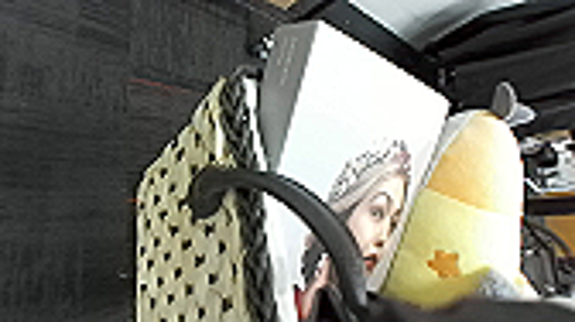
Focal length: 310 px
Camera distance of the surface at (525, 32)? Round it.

~37 in

